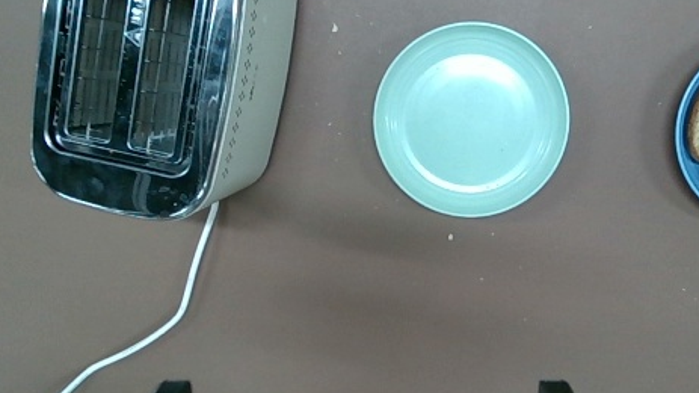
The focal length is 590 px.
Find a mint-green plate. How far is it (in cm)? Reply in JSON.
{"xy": [471, 118], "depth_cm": 61.7}
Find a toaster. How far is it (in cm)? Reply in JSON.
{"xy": [169, 12], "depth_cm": 47.2}
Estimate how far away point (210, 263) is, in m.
0.664
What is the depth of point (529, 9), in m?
0.606
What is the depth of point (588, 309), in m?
0.645
